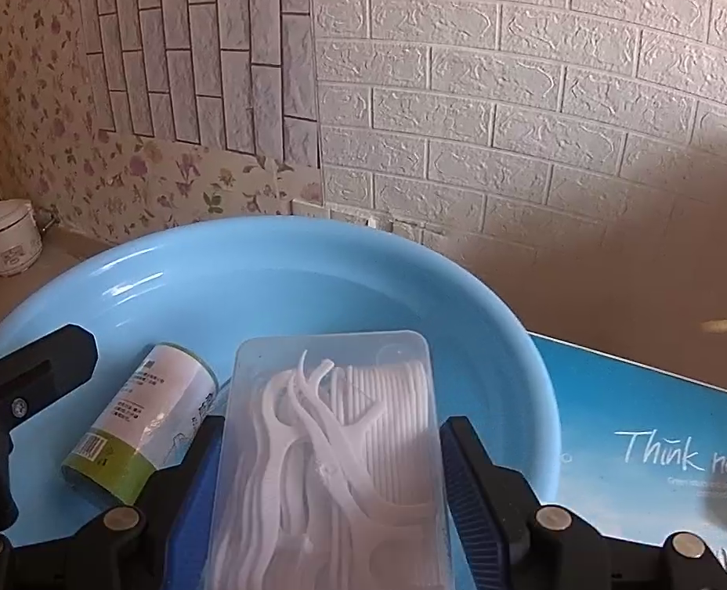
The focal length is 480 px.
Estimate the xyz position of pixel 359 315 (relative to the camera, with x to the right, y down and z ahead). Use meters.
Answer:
(-0.002, 0.011, 0.262)

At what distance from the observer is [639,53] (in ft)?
1.667

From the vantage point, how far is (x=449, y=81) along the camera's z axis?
659 mm

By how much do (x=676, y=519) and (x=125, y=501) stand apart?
291mm

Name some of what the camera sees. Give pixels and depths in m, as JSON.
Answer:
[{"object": "floss-pick box", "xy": [334, 491], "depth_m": 0.102}]

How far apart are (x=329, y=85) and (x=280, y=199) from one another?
272 mm

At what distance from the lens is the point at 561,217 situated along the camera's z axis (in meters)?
0.701

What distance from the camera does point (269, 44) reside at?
2.438 feet

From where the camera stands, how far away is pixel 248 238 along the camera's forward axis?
269 mm

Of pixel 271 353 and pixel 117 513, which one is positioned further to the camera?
pixel 271 353

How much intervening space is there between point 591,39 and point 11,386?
0.696 metres

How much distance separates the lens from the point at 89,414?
0.228 meters

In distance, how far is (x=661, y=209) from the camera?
0.613 meters

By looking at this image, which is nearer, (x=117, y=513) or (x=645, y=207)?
(x=117, y=513)

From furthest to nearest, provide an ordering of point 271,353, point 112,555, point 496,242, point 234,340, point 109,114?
point 109,114 > point 496,242 > point 234,340 > point 271,353 > point 112,555

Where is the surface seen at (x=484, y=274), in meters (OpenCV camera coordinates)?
(0.213, -0.036, 0.825)

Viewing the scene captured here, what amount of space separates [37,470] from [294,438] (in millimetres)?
169

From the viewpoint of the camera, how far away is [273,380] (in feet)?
0.411
